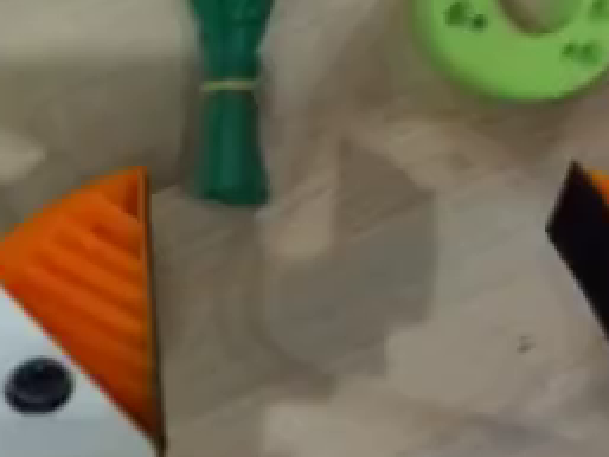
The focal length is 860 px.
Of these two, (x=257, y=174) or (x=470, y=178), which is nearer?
(x=257, y=174)

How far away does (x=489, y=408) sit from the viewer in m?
0.390

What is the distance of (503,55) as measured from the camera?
378mm

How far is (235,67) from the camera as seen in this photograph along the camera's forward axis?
0.342 meters

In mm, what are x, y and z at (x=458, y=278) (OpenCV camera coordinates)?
(64, 21, 389)

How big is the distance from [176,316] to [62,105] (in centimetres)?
9.8

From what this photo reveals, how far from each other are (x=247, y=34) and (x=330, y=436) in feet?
0.553

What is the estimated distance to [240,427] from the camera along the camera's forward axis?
0.356 meters

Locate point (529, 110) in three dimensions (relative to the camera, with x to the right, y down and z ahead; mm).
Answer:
(97, -53, 403)

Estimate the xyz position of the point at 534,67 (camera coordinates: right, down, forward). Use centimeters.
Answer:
(9.4, -6.8, 38.3)

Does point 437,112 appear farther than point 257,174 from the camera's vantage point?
Yes

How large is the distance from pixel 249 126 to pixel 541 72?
0.422ft

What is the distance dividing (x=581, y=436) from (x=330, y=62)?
7.65 inches

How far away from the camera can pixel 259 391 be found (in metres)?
0.359

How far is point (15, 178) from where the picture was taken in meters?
0.332

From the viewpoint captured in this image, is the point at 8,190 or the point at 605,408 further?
the point at 605,408

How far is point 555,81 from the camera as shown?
38.6 cm

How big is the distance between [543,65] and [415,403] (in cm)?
15.2

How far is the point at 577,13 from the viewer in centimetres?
39.0

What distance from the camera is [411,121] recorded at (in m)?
0.387

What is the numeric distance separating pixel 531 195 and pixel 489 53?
0.068 m
